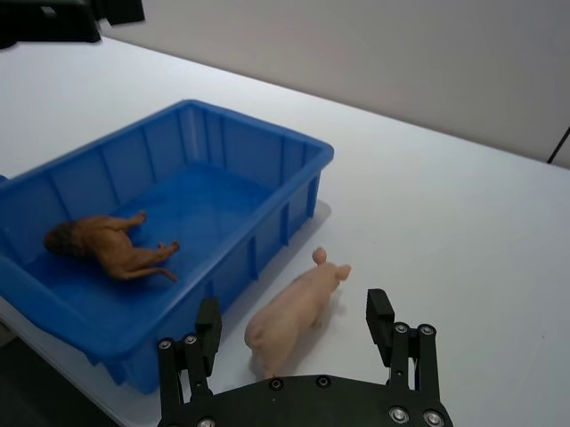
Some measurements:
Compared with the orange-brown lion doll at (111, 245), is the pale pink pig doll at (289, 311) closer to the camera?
Yes.

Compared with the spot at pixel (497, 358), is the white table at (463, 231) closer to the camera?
No.

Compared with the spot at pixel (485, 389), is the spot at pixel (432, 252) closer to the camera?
No.

